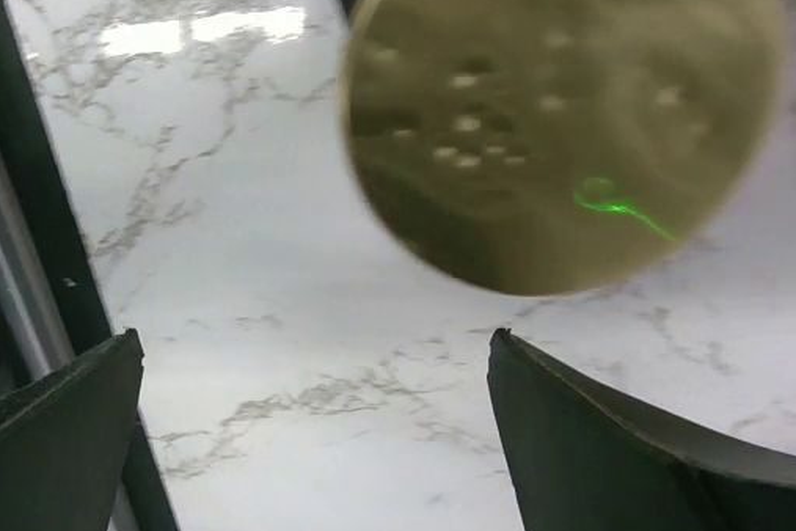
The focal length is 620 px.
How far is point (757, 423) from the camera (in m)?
0.230
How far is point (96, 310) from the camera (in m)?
0.275
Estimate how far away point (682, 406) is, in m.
0.232
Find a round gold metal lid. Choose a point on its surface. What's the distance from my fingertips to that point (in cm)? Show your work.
Where the fingertips would meet: at (312, 353), depth ≈ 14.9 cm
Round gold metal lid: at (562, 76), depth ≈ 11.6 cm
Ahead = object depth - fingertip depth = 11.6 - 14.9 = -3.3 cm
Right of the fingertips ≈ 4.8 cm
Down from the fingertips ≈ -5.7 cm
Distance = sqrt(ahead^2 + right^2 + down^2) = sqrt((-3.3)^2 + 4.8^2 + (-5.7)^2) = 8.1 cm
